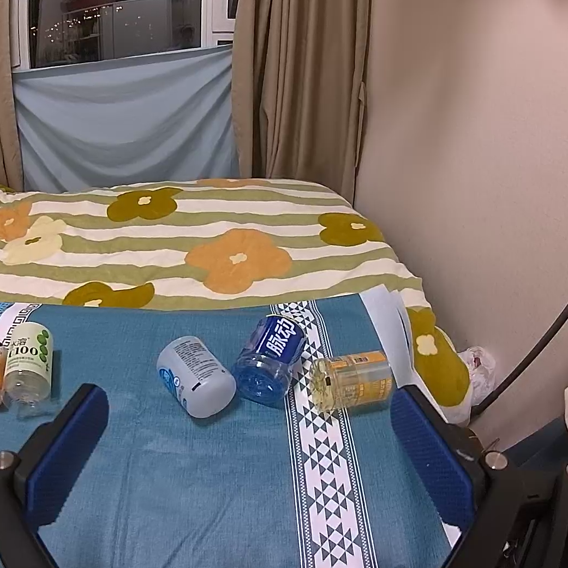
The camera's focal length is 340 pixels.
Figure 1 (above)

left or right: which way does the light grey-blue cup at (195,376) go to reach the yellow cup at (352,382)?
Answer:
right
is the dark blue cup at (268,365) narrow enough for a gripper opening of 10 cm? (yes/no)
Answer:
yes
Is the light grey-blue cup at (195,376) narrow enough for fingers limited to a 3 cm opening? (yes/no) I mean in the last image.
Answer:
no
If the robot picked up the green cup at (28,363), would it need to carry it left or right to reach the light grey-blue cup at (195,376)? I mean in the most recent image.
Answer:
right
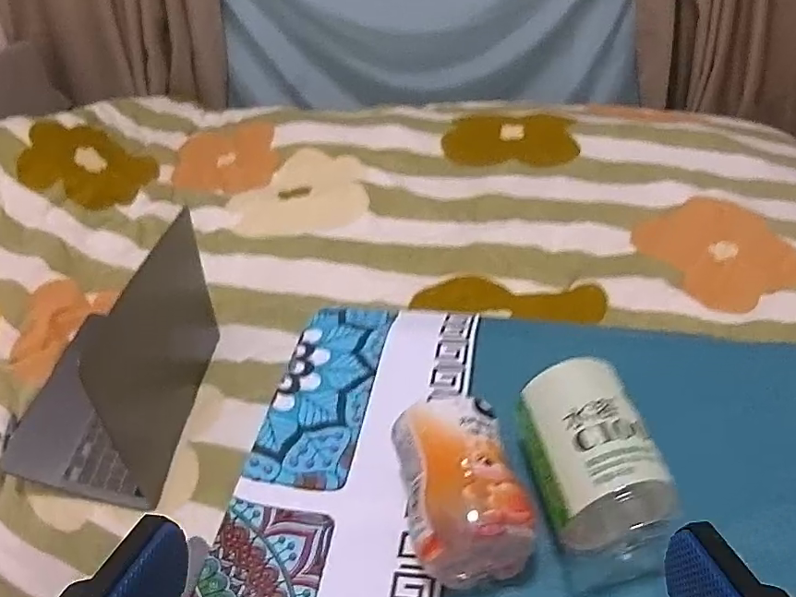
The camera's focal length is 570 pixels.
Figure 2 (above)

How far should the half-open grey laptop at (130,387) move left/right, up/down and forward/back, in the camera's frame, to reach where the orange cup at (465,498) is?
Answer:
right 30.8 cm, down 3.5 cm, back 25.5 cm
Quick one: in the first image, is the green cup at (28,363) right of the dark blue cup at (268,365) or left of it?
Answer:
left
